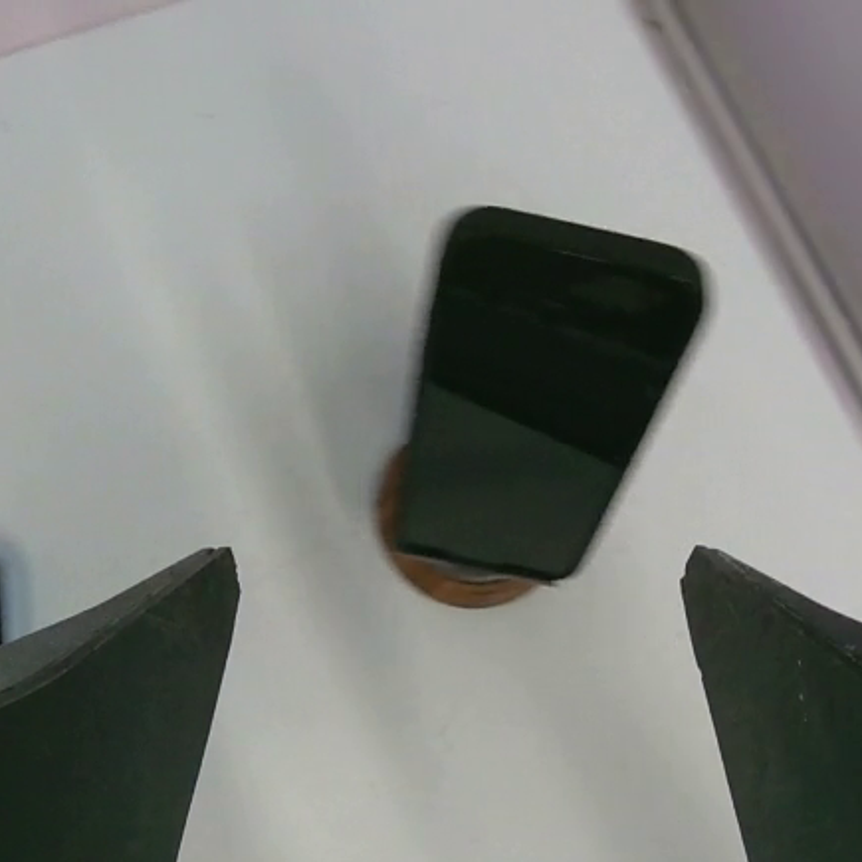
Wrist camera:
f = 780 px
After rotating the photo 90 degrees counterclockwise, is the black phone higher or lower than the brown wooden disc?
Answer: higher
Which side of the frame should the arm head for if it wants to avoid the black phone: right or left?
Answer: left
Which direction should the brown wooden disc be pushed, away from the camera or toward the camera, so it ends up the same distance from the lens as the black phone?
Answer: toward the camera
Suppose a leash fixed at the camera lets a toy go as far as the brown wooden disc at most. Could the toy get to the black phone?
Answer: yes
